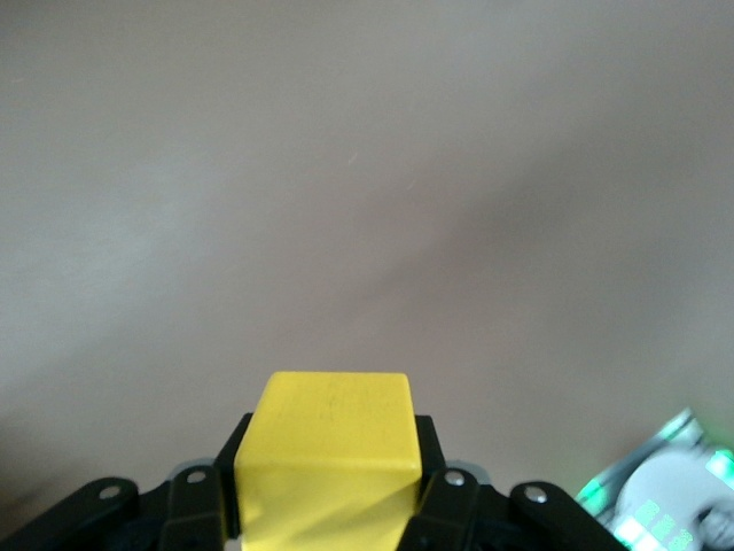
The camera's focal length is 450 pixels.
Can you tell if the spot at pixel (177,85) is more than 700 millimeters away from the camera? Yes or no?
No.
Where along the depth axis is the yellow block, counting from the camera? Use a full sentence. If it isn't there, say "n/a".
The camera depth at the yellow block is 113 millimeters.
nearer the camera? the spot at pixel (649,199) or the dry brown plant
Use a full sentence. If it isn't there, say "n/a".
n/a
